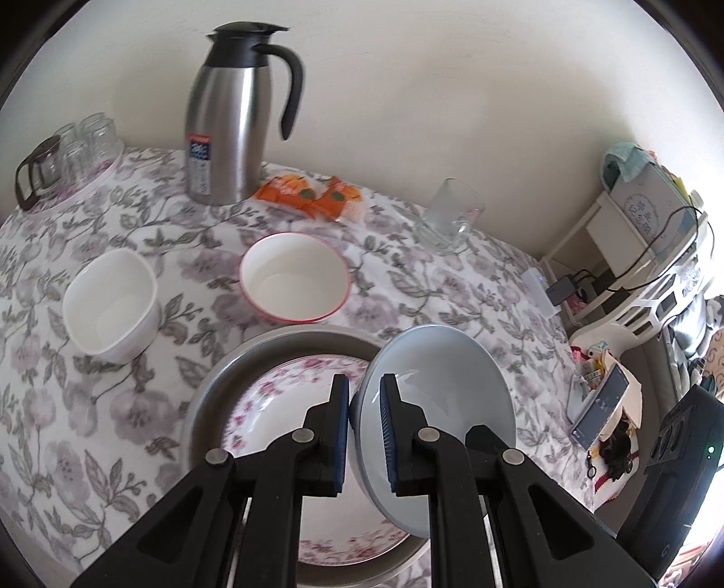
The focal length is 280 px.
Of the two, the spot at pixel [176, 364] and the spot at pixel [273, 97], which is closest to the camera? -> spot at pixel [176, 364]
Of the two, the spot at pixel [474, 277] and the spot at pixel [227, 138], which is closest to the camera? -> spot at pixel [227, 138]
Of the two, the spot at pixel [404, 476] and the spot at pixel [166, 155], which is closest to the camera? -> spot at pixel [404, 476]
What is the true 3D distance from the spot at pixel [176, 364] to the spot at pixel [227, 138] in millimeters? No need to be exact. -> 284
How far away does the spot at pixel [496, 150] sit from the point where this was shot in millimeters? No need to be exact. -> 450
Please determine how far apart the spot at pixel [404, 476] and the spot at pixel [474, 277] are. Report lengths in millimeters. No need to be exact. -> 463
